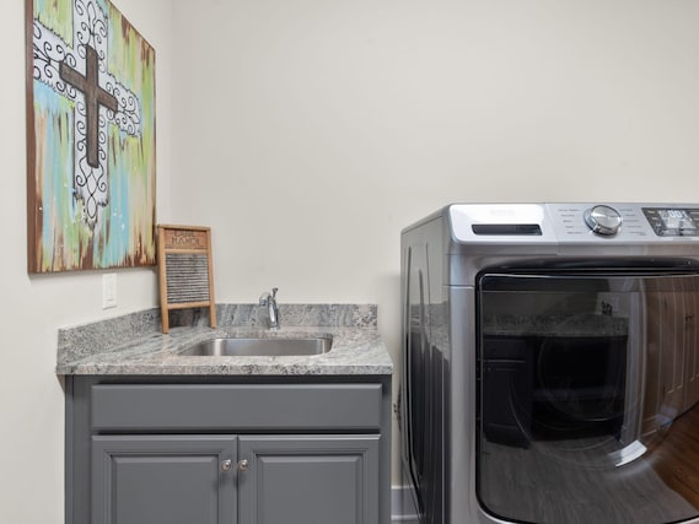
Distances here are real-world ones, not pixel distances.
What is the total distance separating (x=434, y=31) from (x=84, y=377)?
1966mm

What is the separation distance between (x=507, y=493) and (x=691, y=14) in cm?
235

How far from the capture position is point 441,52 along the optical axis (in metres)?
2.02

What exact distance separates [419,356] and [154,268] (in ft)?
3.78

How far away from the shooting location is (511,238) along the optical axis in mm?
1067

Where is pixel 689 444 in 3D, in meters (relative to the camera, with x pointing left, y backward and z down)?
(-0.90, -1.14, 0.48)

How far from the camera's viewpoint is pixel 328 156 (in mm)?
2010

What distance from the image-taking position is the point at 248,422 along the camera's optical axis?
4.22ft

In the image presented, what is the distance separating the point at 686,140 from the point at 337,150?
1644 millimetres

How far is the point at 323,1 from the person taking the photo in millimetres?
2015

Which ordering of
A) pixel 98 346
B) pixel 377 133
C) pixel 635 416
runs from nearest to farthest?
pixel 635 416 → pixel 98 346 → pixel 377 133

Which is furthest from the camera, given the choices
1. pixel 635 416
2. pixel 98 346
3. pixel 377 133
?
pixel 377 133

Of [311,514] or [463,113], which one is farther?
[463,113]

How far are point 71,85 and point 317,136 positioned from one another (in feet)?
3.22

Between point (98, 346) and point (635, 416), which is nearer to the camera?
point (635, 416)

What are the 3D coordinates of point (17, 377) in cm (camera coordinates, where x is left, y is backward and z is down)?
(82, -111, 29)

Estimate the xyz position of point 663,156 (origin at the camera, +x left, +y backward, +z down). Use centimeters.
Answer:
(-148, -204, -50)

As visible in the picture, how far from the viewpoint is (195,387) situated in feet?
4.24

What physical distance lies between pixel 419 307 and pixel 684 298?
74 cm

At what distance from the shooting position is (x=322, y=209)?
201 centimetres

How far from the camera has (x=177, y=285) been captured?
185 cm

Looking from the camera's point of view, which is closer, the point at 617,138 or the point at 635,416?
the point at 635,416

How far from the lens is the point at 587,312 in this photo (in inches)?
43.4
